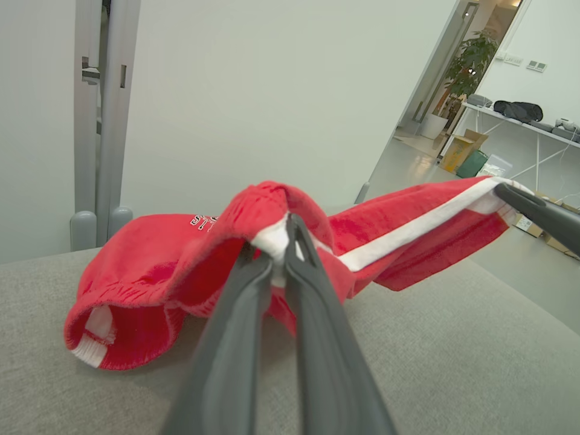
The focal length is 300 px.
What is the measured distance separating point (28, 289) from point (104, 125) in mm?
330

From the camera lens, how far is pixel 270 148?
0.735 metres

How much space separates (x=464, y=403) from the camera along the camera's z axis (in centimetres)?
27.0

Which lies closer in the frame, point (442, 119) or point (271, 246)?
point (271, 246)

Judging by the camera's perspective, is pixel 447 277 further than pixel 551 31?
No

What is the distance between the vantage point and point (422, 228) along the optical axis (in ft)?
0.699

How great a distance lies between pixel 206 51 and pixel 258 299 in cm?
54.6

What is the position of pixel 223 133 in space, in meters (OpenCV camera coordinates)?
(-0.142, -0.180, 0.618)

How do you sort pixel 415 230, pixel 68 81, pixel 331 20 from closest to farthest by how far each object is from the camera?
pixel 415 230
pixel 68 81
pixel 331 20

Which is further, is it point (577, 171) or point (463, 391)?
point (577, 171)

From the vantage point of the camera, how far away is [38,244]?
479 mm

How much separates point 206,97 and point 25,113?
288 mm

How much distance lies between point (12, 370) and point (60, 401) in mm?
39

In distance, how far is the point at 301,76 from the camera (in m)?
0.672

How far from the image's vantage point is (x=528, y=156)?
3.043 metres

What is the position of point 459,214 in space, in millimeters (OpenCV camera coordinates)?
(130, -3, 234)

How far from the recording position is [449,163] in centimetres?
329.2

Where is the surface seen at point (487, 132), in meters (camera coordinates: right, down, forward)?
(2.095, -0.905, 3.203)

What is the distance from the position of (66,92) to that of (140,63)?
0.389 ft

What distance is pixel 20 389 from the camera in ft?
0.522

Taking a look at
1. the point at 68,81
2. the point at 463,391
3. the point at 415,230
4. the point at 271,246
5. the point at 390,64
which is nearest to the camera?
the point at 271,246

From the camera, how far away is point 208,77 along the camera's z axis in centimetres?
52.7

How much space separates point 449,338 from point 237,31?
573mm
